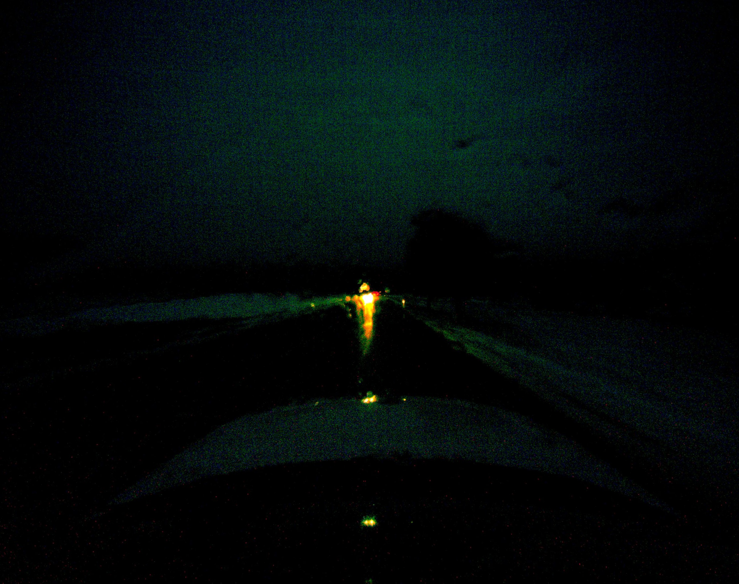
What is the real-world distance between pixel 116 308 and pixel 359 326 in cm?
2212

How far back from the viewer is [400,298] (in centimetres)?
2744

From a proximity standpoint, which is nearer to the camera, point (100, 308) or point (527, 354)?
point (527, 354)

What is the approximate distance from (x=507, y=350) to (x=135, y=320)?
1612cm

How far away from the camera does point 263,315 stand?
2248cm

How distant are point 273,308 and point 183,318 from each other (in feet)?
41.5

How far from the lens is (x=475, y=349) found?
24.0ft

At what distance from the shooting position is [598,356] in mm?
8508

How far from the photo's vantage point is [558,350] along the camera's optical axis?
29.4 ft

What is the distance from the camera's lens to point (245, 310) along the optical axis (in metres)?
23.9

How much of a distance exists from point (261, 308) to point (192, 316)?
10632 mm

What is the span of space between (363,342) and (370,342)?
271 mm

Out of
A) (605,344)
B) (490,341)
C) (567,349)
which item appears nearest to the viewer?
(490,341)

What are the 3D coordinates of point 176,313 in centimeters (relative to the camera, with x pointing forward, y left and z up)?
(1754, 1259, -147)

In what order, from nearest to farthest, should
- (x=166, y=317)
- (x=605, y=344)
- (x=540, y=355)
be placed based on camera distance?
1. (x=540, y=355)
2. (x=605, y=344)
3. (x=166, y=317)

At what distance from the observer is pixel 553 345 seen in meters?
10.8

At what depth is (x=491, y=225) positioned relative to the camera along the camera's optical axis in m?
16.7

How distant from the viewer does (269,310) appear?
2659cm

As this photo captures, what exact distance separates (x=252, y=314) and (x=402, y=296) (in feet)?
44.8

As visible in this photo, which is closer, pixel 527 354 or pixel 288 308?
pixel 527 354

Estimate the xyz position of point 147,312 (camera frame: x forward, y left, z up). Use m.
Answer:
(17.32, 14.21, -1.37)

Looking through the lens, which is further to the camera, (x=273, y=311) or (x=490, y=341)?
(x=273, y=311)

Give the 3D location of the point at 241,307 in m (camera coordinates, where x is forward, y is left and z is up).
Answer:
(25.92, 12.45, -1.62)
